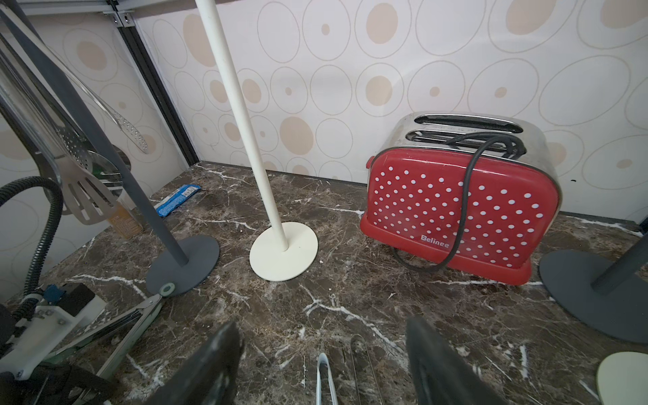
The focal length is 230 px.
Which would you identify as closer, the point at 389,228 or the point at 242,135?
the point at 242,135

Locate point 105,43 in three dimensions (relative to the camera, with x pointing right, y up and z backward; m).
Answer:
(-0.556, 0.377, -0.577)

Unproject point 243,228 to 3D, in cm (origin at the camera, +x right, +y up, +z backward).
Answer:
(-18.4, -5.9, -52.4)

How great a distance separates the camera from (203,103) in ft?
2.256

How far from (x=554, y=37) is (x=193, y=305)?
71.5cm

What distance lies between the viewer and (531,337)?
0.305 m

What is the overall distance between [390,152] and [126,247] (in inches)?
23.62

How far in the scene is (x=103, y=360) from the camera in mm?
341

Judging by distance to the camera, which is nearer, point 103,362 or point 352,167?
point 103,362

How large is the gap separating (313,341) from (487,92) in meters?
0.508

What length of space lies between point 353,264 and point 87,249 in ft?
2.013

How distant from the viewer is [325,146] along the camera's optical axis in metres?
0.625

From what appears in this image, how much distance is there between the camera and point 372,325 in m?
0.339

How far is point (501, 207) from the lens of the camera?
29.4cm

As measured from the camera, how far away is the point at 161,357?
13.22 inches

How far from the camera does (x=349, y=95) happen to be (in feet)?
1.712

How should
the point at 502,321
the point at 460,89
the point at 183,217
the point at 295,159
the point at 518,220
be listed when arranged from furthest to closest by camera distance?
the point at 295,159, the point at 183,217, the point at 460,89, the point at 502,321, the point at 518,220

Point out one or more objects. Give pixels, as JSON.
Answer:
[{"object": "blue connector", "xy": [53, 292]}]
